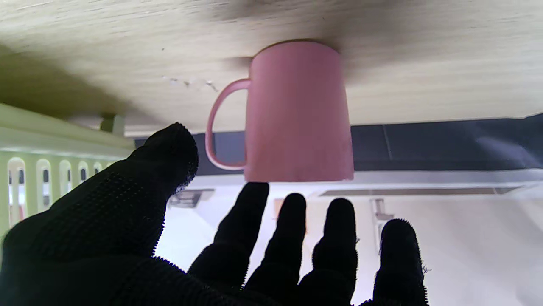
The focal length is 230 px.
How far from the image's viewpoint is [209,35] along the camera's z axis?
0.459ft

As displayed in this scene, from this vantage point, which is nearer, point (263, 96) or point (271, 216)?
point (263, 96)

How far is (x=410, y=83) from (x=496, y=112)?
226 mm

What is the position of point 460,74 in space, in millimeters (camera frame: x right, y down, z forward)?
(172, -72, 201)

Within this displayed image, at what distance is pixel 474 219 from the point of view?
1.451ft

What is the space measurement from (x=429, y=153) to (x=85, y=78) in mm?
550

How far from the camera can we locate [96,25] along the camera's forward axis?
12.8 cm

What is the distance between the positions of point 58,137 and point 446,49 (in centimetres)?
30.1

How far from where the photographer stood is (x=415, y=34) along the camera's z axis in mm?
142

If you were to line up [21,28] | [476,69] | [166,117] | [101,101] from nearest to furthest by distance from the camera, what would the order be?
[21,28], [476,69], [101,101], [166,117]

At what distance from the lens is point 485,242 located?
1.422ft

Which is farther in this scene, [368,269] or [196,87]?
[368,269]

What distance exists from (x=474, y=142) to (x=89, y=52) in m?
0.611

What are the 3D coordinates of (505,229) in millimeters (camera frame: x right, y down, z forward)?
(461, 137, 435)

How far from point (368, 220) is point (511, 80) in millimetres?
308

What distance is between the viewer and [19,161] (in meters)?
0.171

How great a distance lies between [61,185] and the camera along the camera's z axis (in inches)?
8.07

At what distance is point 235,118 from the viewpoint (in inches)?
13.41

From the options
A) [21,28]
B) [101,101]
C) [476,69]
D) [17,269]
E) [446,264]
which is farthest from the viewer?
[446,264]

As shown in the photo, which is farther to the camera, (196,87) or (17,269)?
(196,87)

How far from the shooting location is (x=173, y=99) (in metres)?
0.254

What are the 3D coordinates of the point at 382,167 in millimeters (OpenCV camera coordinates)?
(237, 21, 466)

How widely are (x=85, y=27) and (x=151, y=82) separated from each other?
79 millimetres
